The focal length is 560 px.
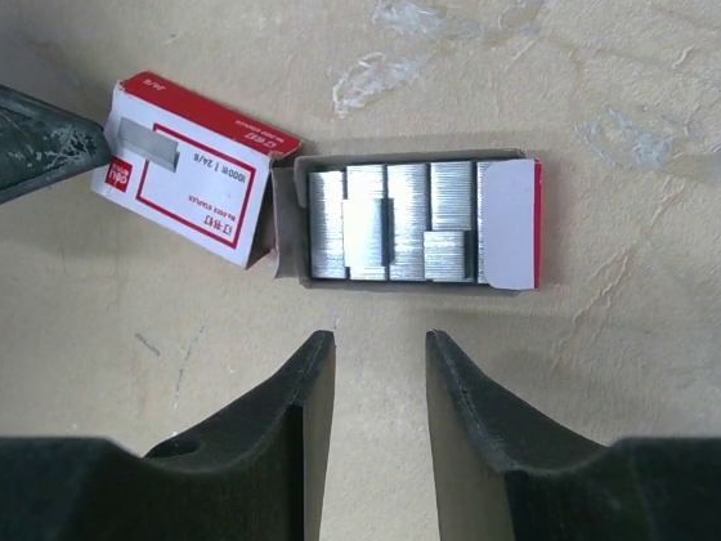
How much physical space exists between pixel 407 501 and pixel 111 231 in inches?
5.77

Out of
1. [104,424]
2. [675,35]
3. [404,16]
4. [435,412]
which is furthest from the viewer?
[104,424]

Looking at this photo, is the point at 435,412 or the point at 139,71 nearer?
the point at 435,412

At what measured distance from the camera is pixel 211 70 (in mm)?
191

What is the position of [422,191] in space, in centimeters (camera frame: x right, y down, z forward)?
(1.8, -2.3, 16.2)

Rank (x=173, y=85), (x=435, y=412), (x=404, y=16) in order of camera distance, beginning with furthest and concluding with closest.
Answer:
(x=173, y=85) → (x=404, y=16) → (x=435, y=412)

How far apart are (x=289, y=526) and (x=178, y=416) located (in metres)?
0.151

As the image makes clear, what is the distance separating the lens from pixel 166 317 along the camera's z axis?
0.211 m

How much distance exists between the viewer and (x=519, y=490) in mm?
45

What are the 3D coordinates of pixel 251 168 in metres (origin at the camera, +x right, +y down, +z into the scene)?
(-0.033, -0.031, 0.172)

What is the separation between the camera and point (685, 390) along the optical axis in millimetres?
151

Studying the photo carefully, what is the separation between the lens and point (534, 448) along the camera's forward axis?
2.81 inches

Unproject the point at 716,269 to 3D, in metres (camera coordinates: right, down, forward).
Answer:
(0.096, 0.000, 0.145)

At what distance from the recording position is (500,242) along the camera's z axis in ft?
0.479

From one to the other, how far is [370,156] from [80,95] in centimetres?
11.7

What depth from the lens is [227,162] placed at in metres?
0.176

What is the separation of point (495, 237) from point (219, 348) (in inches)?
4.34

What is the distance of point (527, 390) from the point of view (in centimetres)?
16.7

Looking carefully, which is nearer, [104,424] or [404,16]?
[404,16]

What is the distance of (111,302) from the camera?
220 mm

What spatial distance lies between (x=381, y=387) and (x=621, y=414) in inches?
2.89

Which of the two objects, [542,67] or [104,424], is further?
[104,424]

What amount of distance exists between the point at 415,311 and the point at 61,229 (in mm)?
146
